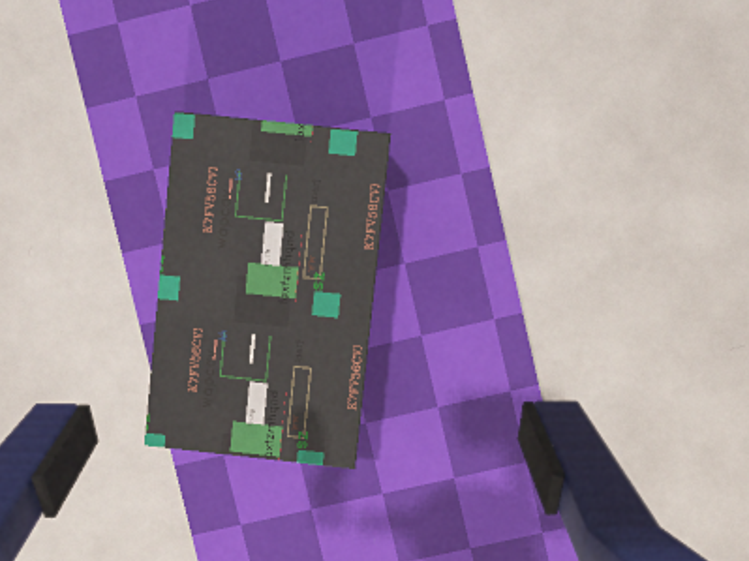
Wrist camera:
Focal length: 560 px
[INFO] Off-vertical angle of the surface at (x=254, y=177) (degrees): 90
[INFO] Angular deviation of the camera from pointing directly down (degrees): 6
